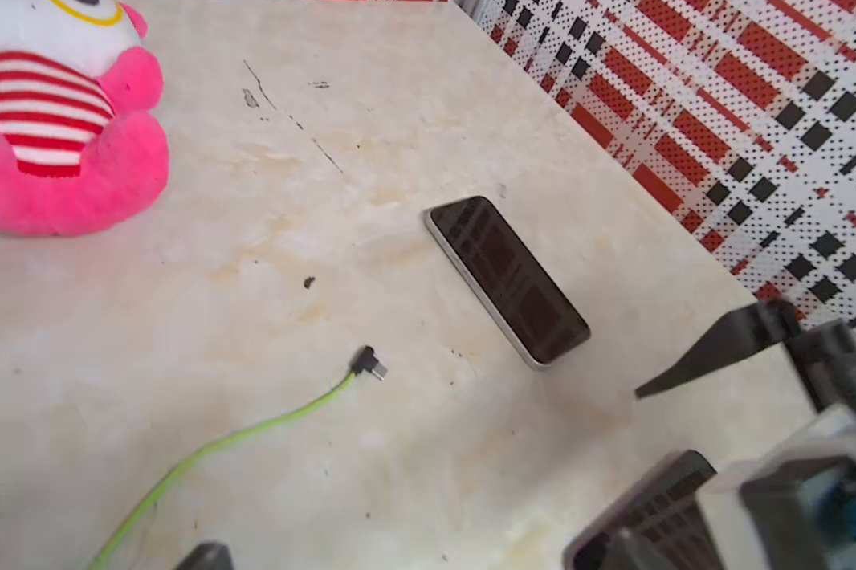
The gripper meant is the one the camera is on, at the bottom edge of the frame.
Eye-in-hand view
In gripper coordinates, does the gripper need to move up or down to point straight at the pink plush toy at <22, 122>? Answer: up
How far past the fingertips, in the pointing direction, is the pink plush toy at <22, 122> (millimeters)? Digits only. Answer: 208
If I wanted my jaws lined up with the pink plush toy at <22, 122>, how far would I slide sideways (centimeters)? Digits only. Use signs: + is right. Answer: -19.7
